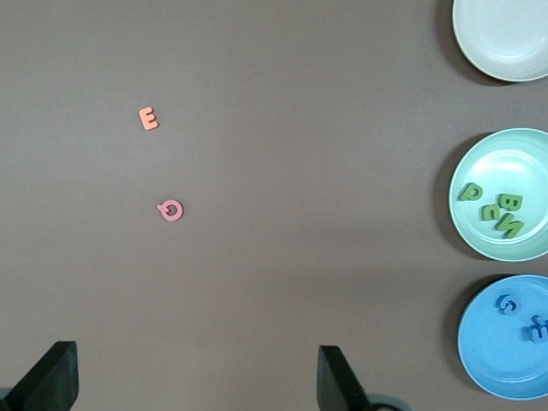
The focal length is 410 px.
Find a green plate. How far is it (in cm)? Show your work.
Position in the image: (516, 159)
Edge pixels: (503, 130), (503, 261)
Size in the image = 261 - 130 = 131 px
Real size ≈ 19.5 cm
Distance from the camera = focal length × real size / size in the image = 410 × 19.5 / 131 = 61.0 cm
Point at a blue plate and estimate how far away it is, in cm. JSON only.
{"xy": [495, 359], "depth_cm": 63.9}
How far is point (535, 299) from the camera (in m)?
0.626
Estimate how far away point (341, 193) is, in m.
0.630
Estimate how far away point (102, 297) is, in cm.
65.4
